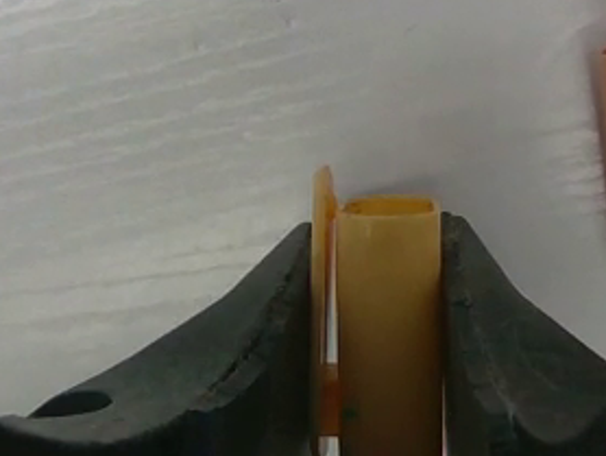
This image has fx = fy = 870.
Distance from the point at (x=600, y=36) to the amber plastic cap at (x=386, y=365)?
Approx. 67 mm
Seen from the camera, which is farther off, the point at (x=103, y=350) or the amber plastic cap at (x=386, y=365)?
The point at (x=103, y=350)
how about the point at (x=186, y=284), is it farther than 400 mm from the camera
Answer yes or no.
No
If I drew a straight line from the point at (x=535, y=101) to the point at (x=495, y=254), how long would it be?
Approx. 29 mm
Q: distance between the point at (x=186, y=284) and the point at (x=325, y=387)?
Approx. 47 mm
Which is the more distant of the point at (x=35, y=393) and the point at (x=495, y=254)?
The point at (x=35, y=393)
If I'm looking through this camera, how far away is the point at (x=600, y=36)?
Approx. 140 mm
